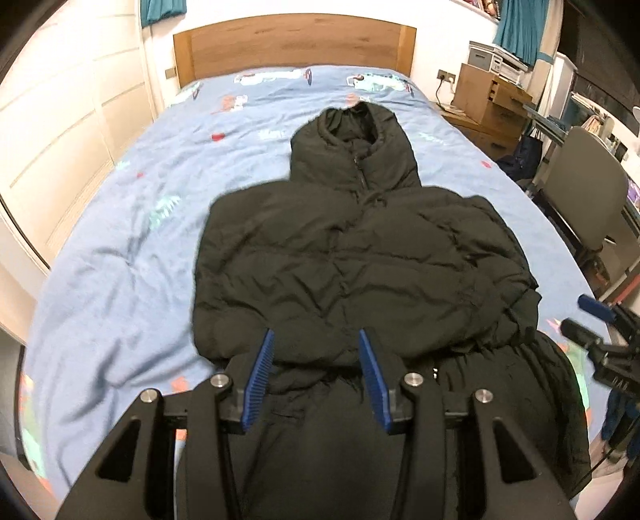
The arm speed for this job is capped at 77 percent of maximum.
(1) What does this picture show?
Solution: It shows robot grippers with blue pads in front of a dark padded jacket spread out on a bed in a bedroom.
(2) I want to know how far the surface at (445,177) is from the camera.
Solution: 531 mm
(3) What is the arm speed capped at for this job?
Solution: The arm speed is capped at 77 percent of maximum.
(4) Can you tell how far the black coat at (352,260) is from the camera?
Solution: 252 mm
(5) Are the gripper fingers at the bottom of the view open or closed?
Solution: They are open.
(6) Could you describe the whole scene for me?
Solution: A dark, puffy, high-collared jacket is laid out on a bed with a light blue patterned sheet and a wooden headboard. Black robot grippers with blue finger pads reach in from the bottom of the view, and another one shows at the right edge. Around the bed are pale wardrobe doors on the left and a wooden cabinet, a desk and a grey chair on the right.
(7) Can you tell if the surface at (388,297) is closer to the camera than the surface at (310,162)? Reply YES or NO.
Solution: YES
